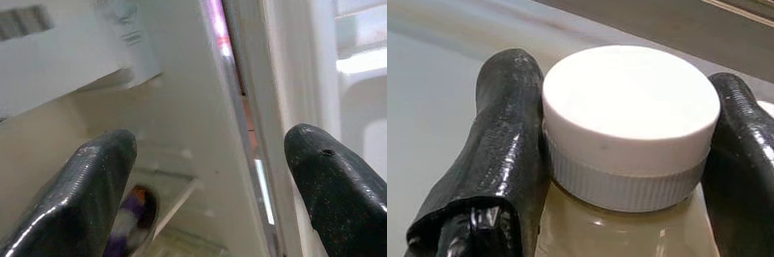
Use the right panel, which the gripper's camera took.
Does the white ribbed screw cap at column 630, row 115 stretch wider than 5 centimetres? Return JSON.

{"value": false}

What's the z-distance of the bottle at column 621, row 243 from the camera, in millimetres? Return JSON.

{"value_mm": 78}

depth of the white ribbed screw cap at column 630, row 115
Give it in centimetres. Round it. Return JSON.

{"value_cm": 7}

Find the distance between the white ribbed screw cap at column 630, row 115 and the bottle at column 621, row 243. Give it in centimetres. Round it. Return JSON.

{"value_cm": 3}

